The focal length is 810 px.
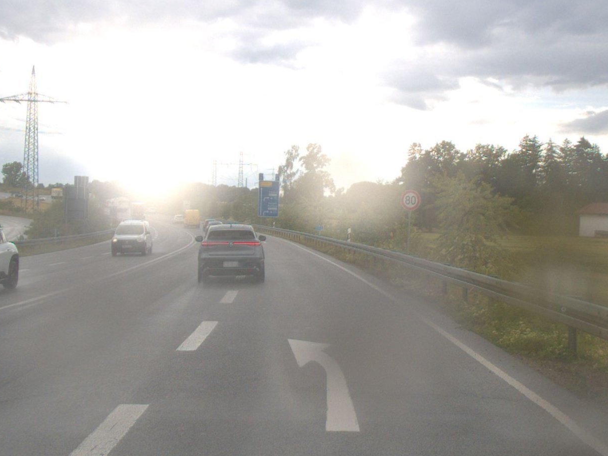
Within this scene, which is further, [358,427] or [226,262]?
[226,262]

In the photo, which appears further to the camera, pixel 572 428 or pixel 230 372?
pixel 230 372

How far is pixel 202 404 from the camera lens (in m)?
6.88

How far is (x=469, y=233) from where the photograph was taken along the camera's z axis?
139 ft

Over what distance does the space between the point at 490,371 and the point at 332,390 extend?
6.69 ft

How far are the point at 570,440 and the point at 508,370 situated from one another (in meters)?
2.66

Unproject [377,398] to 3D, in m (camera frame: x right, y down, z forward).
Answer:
(0.65, 1.43, 7.12)

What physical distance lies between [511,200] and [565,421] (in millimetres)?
39565

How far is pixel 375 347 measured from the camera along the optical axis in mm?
10048

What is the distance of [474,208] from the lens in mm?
42983

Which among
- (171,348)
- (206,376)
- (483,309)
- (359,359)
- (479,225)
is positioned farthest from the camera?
(479,225)

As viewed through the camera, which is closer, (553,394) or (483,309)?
(553,394)

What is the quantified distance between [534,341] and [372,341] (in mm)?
2065

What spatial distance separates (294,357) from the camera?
9.31 m

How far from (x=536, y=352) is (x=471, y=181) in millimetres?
35470

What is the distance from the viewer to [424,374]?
327 inches

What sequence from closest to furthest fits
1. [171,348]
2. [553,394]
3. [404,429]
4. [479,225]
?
[404,429] → [553,394] → [171,348] → [479,225]

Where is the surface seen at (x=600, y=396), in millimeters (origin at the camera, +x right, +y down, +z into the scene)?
(2684, 1452, 7318)

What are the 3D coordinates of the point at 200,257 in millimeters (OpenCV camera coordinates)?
(-2555, 689, 19952)

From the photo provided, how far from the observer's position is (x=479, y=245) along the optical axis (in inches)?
1702

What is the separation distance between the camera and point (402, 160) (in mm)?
24408

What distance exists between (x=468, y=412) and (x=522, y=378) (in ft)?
5.86

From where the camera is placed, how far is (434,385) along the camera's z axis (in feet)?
25.3
